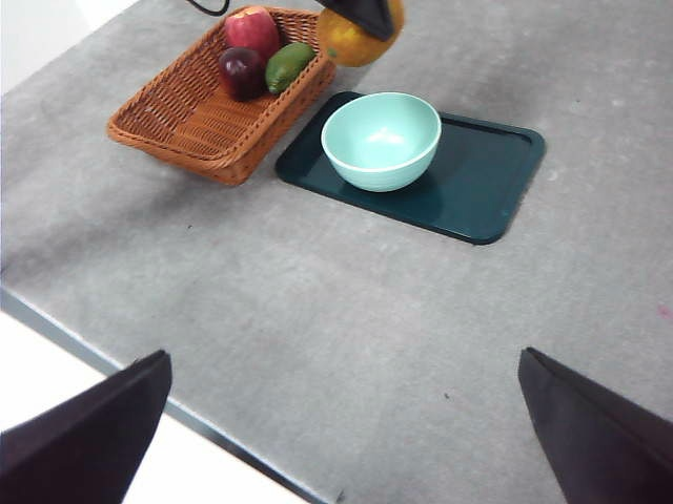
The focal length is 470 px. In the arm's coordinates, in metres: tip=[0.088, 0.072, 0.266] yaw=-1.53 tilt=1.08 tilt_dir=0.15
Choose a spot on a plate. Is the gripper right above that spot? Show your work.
Plate: at (483, 179)
Going straight down, the gripper lands: below the image
Gap right in the image ≈ 0.096 m
Gap up in the image ≈ 0.315 m
Image right, in the arm's axes = (cos(yaw), sin(yaw)) = (cos(-1.53), sin(-1.53)) = (0.041, -0.999)
Image up, in the arm's axes = (-sin(yaw), cos(yaw)) = (0.999, 0.041)
Move = gap right · image right + gap up · image up = 0.096 · (0.041, -0.999) + 0.315 · (0.999, 0.041) = (0.319, -0.083) m
Target = tip + move = (0.088, 0.072) + (0.319, -0.083) = (0.407, -0.011) m
Distance to move = √(0.319² + (-0.083)²) = 0.330 m
Lined up (within 0.02 m)? 0.330 ≥ 0.02, so no
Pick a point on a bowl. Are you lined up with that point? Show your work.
Bowl: at (380, 142)
Going straight down, the gripper lands: below the image
Gap right in the image ≈ -0.005 m
Gap up in the image ≈ 0.374 m
Image right, in the arm's axes = (cos(yaw), sin(yaw)) = (cos(-1.53), sin(-1.53)) = (0.041, -0.999)
Image up, in the arm's axes = (-sin(yaw), cos(yaw)) = (0.999, 0.041)
Move = gap right · image right + gap up · image up = -0.005 · (0.041, -0.999) + 0.374 · (0.999, 0.041) = (0.373, 0.020) m
Target = tip + move = (0.088, 0.072) + (0.373, 0.020) = (0.461, 0.092) m
Distance to move = √(0.373² + 0.020²) = 0.374 m
Lined up (within 0.02 m)? 0.374 ≥ 0.02, so no
